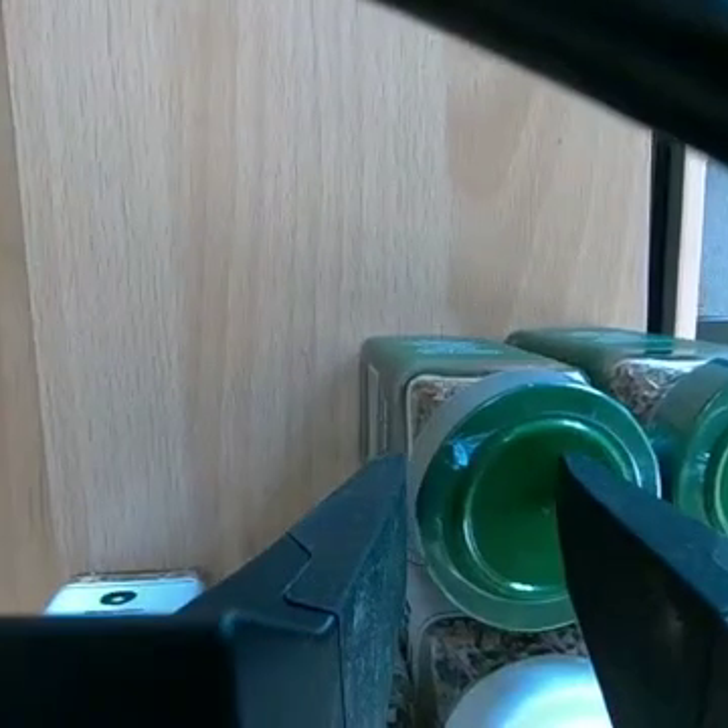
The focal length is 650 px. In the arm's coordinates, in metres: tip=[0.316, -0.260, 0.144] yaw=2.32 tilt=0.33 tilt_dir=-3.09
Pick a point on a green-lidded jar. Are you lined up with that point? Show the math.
Green-lidded jar: at (530, 504)
Where the gripper would land: (486, 477)
Offset right in the picture ≈ 0.007 m
Offset up in the picture ≈ -0.004 m
Picture right, in the arm's axes = (cos(yaw), sin(yaw)) = (cos(2.32), sin(2.32)) = (-0.681, 0.732)
Picture up, in the arm's axes = (-sin(yaw), cos(yaw)) = (-0.732, -0.681)
Move = offset right × picture right + offset up × picture up = 0.007 × (-0.681, 0.732) + (-0.004) × (-0.732, -0.681) = (-0.002, 0.008) m
New position = tip + move = (0.316, -0.260) + (-0.002, 0.008) = (0.314, -0.252) m
Distance to move = √((-0.002)² + 0.008²) = 0.008 m
Lined up (within 0.02 m)? 0.008 < 0.02, so yes
